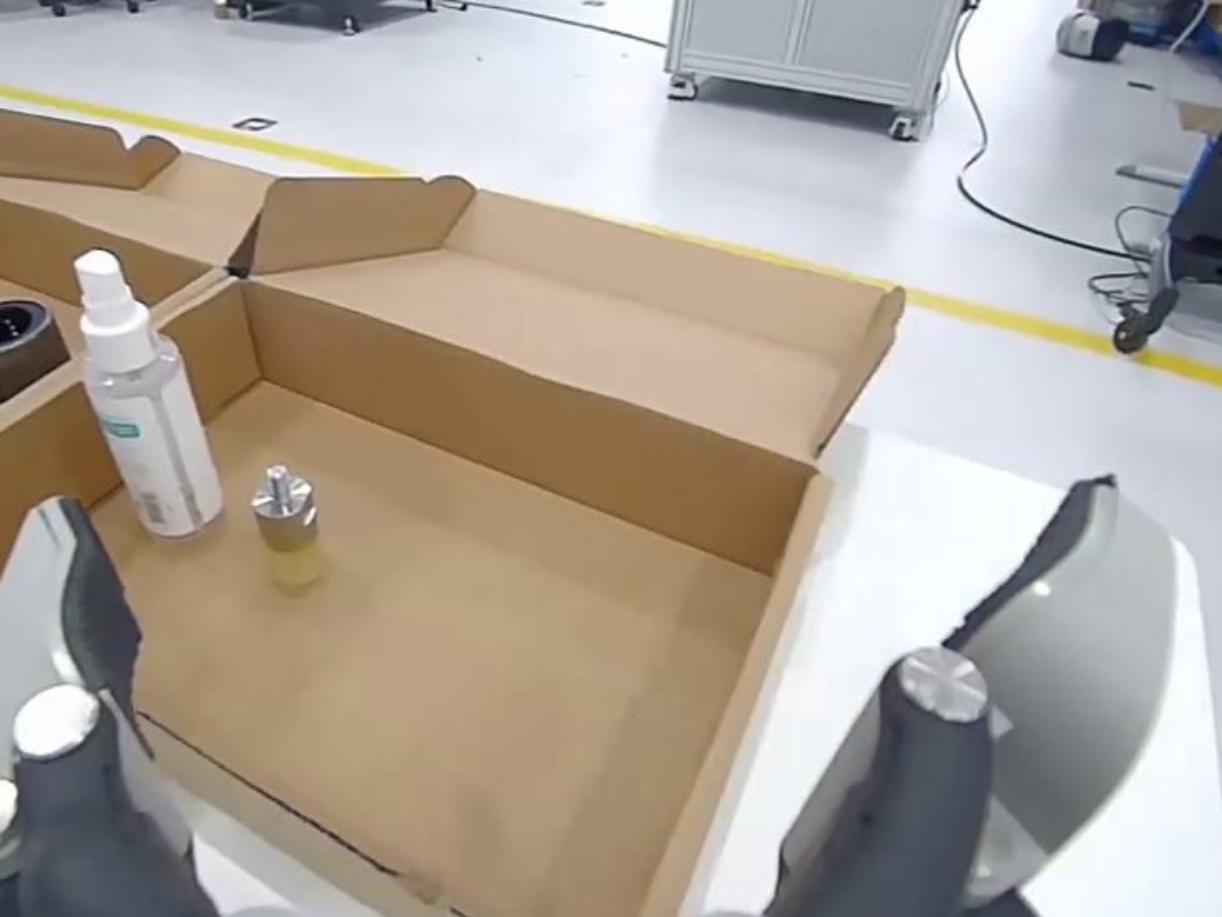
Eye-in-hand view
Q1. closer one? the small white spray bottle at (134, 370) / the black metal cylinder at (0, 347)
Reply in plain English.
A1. In the comparison between the small white spray bottle at (134, 370) and the black metal cylinder at (0, 347), the closer to the camera is the small white spray bottle.

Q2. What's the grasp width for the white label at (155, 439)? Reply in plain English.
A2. To grasp the white label at (155, 439), the gripper must open about 3.9 cm.

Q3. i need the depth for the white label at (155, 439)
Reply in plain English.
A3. The white label at (155, 439) has a depth from the camera of 34.9 cm.

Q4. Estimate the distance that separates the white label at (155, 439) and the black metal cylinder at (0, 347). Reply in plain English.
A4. The actual distance between the white label at (155, 439) and the black metal cylinder at (0, 347) is close to 10.7 cm.

